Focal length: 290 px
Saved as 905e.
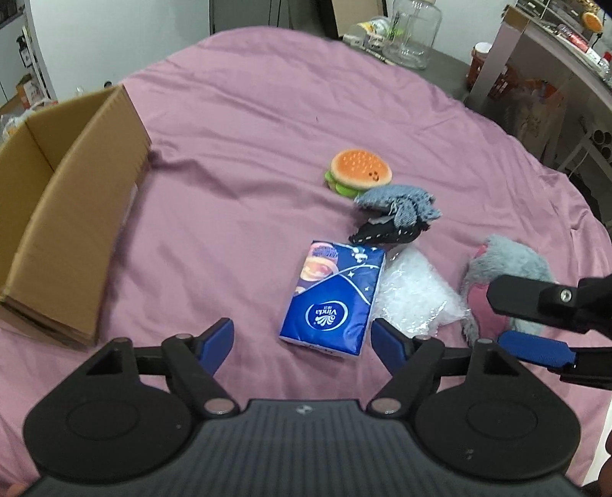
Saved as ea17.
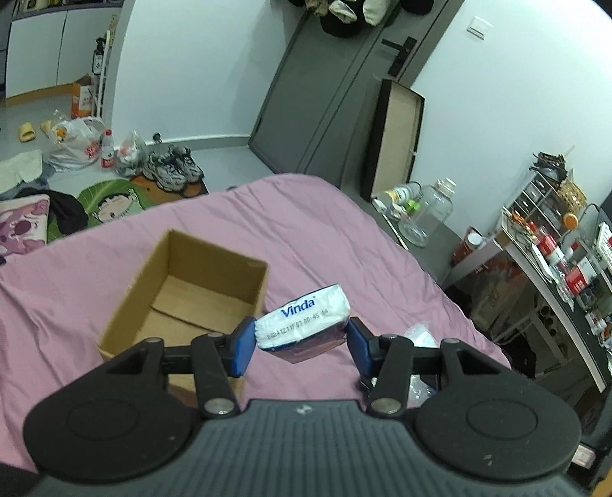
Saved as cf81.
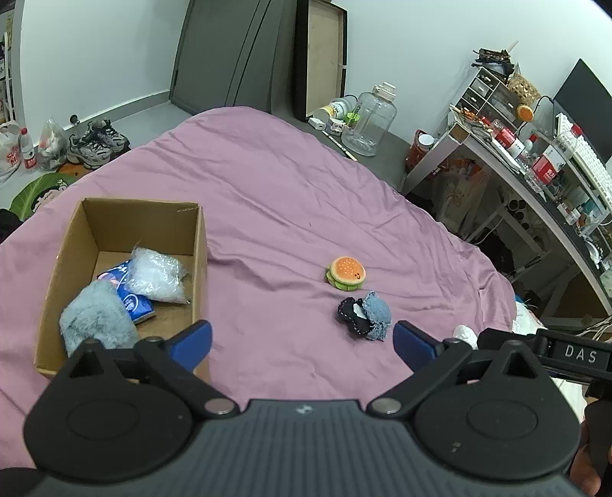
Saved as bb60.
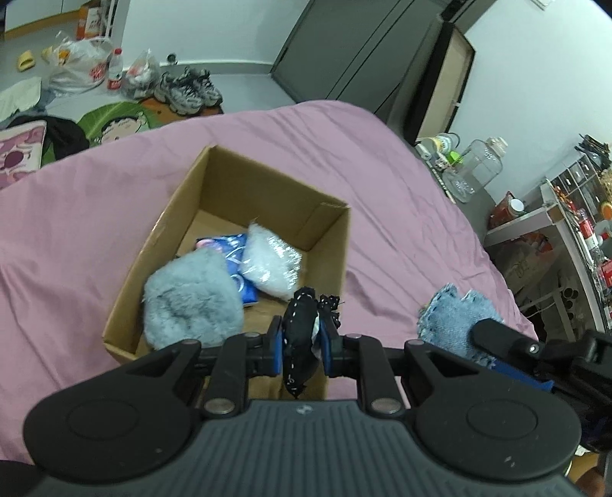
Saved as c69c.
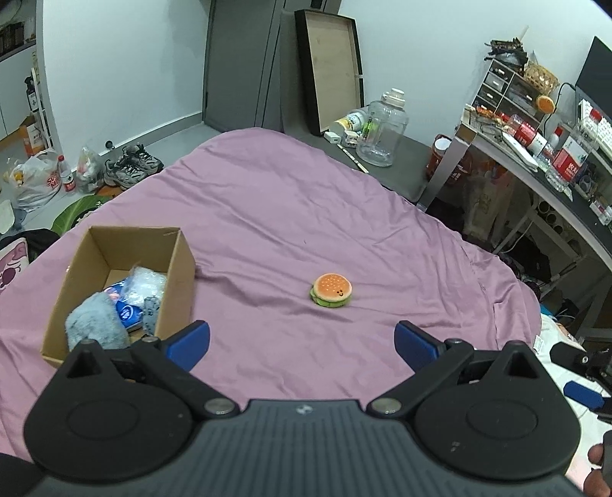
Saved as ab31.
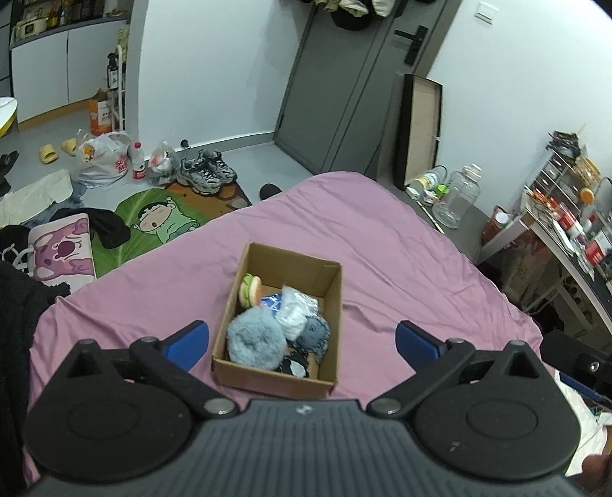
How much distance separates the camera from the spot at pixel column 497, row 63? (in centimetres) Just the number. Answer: 72.4
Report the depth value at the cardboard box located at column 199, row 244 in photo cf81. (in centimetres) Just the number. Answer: 27.1
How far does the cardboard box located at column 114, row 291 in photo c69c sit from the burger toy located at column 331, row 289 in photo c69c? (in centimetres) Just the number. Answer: 30.5
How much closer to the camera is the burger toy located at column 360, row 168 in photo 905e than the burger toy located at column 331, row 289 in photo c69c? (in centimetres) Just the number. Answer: 15.9
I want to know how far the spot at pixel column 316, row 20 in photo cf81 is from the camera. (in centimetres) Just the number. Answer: 65.6
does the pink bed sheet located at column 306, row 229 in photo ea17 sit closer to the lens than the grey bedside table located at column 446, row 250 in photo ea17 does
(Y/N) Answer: Y
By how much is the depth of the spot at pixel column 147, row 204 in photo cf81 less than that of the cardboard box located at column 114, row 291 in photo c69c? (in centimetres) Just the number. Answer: 5.2
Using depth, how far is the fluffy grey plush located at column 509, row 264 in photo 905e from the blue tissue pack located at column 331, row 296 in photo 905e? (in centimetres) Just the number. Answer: 13.1
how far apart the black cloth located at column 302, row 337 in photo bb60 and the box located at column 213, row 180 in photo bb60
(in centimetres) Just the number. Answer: 20.6
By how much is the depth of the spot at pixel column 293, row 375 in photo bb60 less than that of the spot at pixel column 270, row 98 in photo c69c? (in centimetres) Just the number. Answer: 110.6
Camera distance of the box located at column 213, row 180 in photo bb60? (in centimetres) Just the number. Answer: 27.1
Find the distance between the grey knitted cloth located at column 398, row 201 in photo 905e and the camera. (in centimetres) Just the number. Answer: 18.6
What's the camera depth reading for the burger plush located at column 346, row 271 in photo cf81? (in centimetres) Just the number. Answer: 39.2
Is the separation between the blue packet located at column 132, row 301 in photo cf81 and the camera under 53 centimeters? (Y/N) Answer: Y
